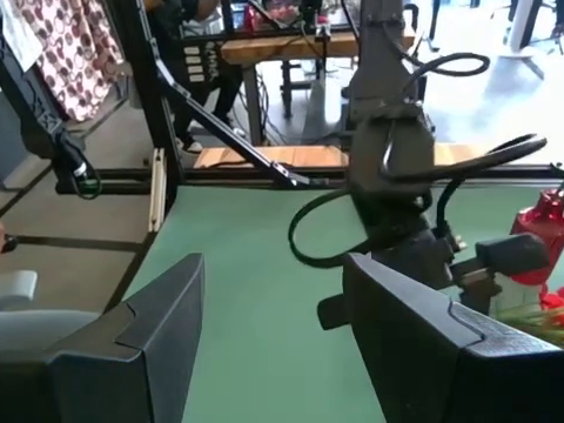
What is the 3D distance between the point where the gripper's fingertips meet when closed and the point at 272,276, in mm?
484

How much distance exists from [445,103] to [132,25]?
2.979 meters

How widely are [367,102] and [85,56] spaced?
13.122 feet

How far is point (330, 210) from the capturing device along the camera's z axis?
0.701m

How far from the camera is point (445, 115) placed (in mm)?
2938

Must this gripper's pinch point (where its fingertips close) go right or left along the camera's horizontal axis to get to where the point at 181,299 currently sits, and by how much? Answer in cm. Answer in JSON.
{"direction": "left", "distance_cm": 2.1}

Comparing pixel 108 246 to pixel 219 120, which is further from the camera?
pixel 108 246

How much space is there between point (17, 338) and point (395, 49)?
2.526 ft

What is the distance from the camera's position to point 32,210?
7.772 feet

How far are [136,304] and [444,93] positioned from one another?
3.613 meters

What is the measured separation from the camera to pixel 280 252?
0.628 m

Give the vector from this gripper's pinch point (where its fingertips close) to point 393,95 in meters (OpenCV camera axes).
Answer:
(0.103, -0.126, 0.257)

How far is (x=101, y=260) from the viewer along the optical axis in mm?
1945

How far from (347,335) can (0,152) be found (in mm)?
3048

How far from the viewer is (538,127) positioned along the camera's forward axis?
106.01 inches

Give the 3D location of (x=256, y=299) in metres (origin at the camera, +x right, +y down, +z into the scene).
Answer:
(-0.038, 0.126, 0.552)

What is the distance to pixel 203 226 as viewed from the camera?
2.293ft

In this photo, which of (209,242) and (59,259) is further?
(59,259)

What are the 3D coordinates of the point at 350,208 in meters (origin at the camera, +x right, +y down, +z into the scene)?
(0.122, -0.006, 0.702)

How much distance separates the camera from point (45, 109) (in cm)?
69.7

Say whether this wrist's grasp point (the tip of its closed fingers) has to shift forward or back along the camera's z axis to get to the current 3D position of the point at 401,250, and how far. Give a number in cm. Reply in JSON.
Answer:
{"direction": "forward", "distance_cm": 18.3}

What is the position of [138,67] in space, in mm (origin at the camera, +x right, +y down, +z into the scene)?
(-250, -250, 639)

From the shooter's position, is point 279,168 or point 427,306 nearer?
point 427,306

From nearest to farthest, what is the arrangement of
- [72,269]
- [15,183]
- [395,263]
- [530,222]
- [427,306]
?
[427,306] → [395,263] → [530,222] → [72,269] → [15,183]

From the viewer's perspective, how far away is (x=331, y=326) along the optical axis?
1.162 feet

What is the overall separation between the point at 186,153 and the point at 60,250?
63.63 inches

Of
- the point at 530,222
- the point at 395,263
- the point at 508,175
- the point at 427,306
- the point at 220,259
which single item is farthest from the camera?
the point at 508,175
